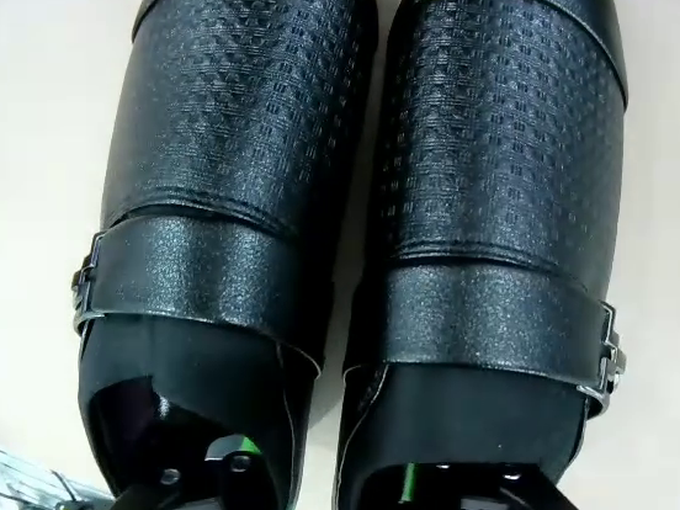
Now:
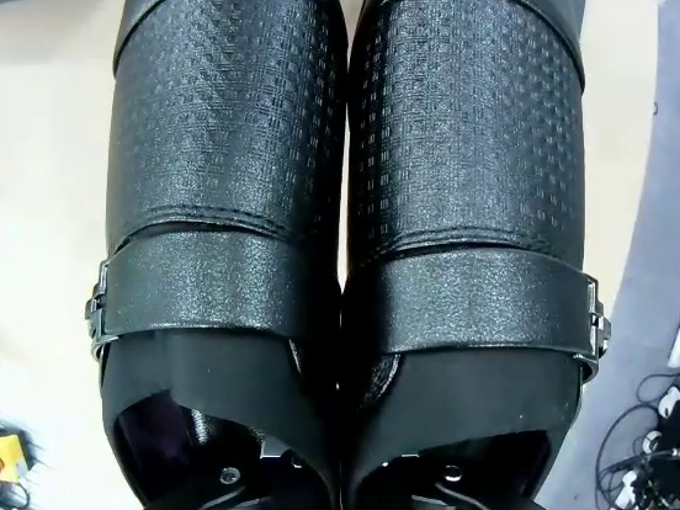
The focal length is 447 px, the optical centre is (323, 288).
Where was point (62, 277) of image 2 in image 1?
hidden
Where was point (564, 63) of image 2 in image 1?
moved
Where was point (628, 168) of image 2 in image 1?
out of view
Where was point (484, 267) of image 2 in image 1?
moved
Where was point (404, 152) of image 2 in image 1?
moved
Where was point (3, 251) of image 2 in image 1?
[42, 334]
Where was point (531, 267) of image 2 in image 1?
moved
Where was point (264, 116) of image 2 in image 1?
moved
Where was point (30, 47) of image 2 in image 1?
out of view
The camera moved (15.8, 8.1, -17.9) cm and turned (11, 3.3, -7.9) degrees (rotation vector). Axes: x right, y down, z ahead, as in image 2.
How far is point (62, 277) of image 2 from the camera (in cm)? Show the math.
Same point in image 1: hidden, so can't triangulate
Depth ≈ 37.3 cm
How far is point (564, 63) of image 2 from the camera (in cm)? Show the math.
Same point in image 1: it moved, so can't triangulate
Depth ≈ 9.9 cm
